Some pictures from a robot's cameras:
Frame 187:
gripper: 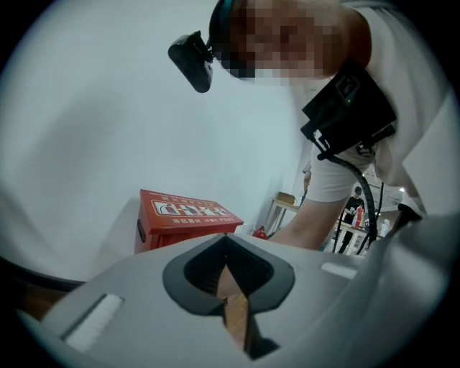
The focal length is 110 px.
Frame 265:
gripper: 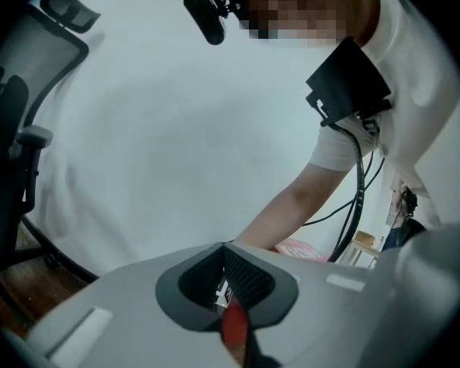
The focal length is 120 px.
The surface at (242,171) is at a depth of 37.4cm.
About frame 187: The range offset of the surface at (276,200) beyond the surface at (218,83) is 88.0cm.
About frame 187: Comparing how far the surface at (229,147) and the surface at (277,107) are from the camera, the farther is the surface at (277,107).
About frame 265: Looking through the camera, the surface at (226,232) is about 37.9cm away.
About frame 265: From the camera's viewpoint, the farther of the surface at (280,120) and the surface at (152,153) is the surface at (280,120).
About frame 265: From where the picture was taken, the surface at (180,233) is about 33.6cm away.
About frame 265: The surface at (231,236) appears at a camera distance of 38.6cm.
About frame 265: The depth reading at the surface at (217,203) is 36.2cm.
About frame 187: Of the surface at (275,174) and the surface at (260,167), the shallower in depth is the surface at (260,167).
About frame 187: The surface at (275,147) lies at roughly 92.0cm from the camera.
